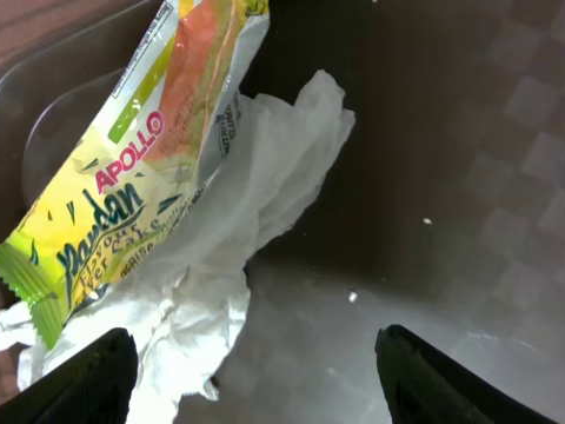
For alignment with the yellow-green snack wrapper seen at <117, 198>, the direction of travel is left.
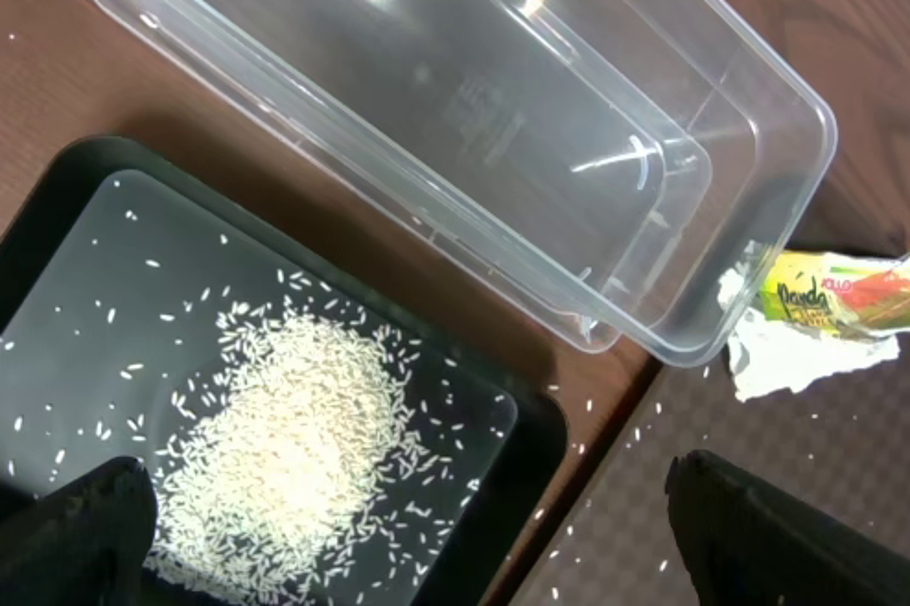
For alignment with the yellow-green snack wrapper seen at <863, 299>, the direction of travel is right.
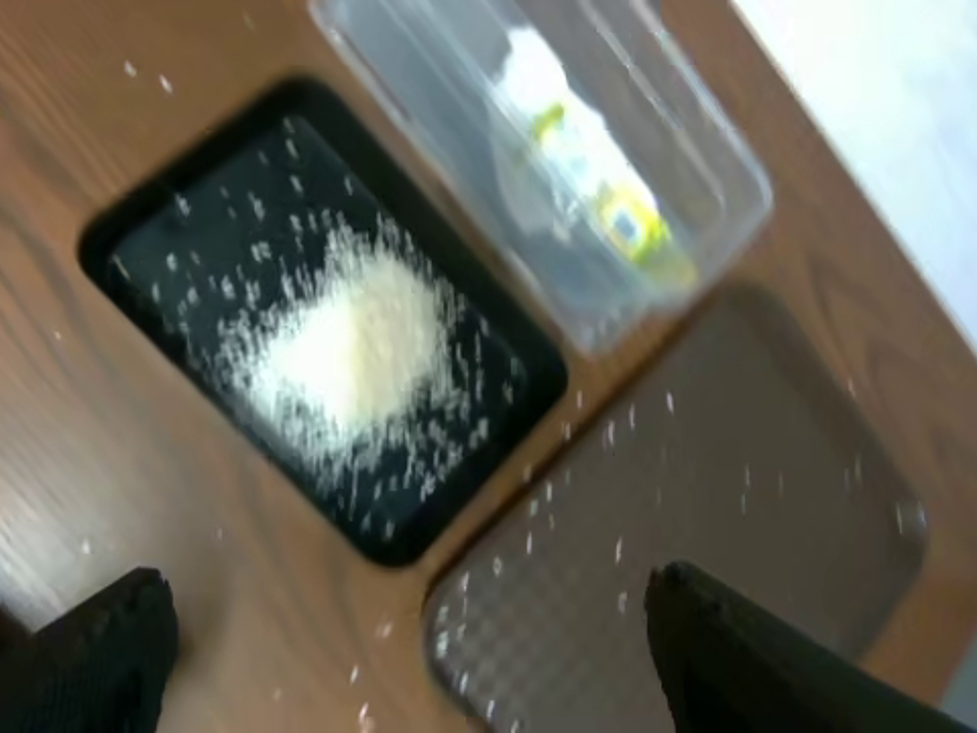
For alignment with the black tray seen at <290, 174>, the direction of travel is left.
